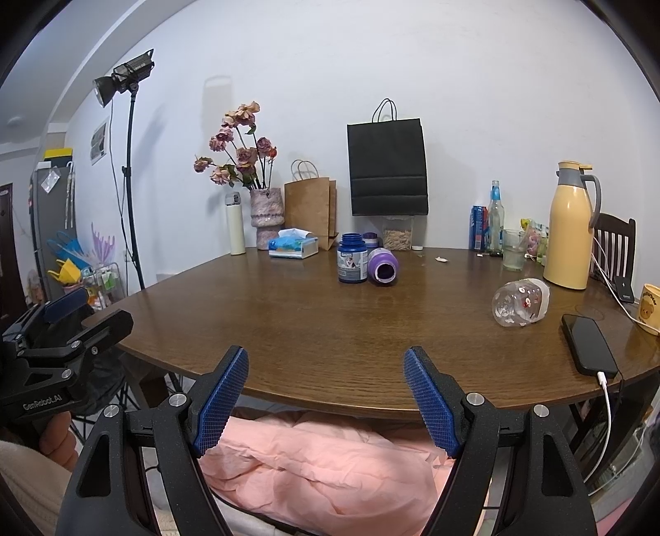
Operator: Checking: how far is the brown paper bag at x=310, y=210 from my camera right now?
Robot: 0.887 meters
Operator: camera to the purple bottle at x=383, y=267 distance pls
Robot: 0.494 meters
Operator: Compared with the dark blue jar at x=352, y=259, is the tissue box at x=294, y=244 closer to the camera? Return a boolean.
Robot: False
Operator: What's the depth of the black paper bag at x=388, y=165 in this frame?
Robot: 0.723 meters
Operator: Ranking pixel x=385, y=157 and the cream flask at x=236, y=225 by distance from the camera, which comes out farther?
Robot: The cream flask at x=236, y=225
Operator: the depth at the round wooden table at x=314, y=330?
Robot: 0.342 meters
Operator: Tell me the distance from the camera to pixel x=223, y=398.
Robot: 0.080 meters
Operator: Depth estimate for pixel x=146, y=165, please.
Robot: 1.130 meters
